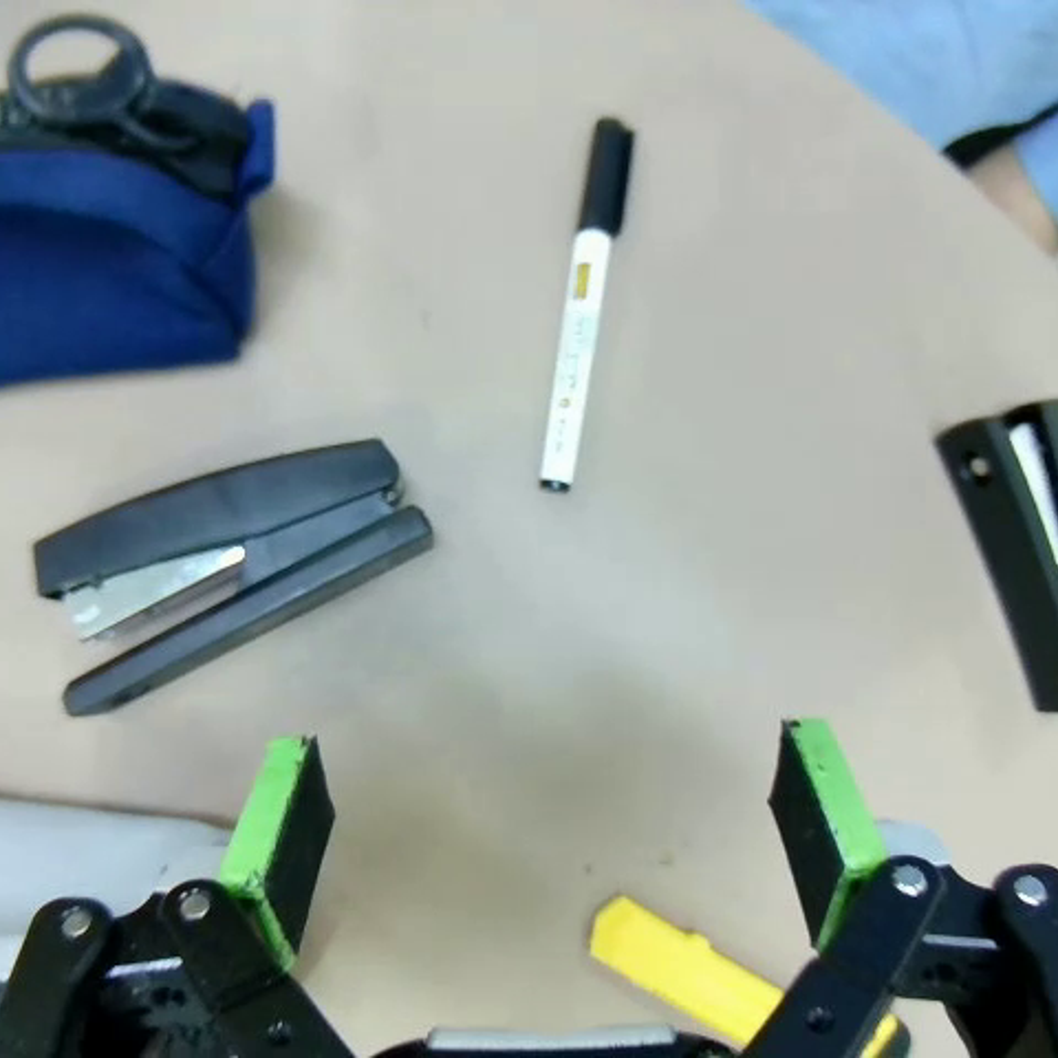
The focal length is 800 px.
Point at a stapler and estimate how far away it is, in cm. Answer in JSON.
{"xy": [230, 569], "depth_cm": 22.5}
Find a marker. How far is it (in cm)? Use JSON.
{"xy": [578, 309], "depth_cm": 25.6}
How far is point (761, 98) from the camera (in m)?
0.281
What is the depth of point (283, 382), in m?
0.251
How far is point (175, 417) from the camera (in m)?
0.246
